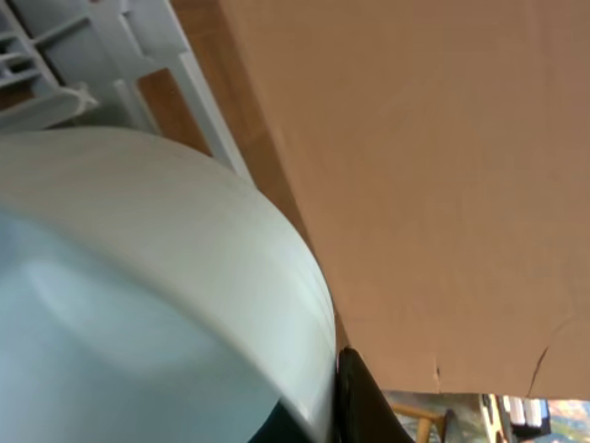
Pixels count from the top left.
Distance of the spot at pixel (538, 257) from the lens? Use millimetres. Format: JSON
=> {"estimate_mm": 377}
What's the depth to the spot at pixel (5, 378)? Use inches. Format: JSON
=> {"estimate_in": 5}
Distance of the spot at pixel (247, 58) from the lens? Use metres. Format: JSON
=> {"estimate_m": 0.41}
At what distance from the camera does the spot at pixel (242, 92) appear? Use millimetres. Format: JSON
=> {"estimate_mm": 405}
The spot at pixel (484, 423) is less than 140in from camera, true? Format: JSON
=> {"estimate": true}
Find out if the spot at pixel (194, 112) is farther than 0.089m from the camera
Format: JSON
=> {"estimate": true}
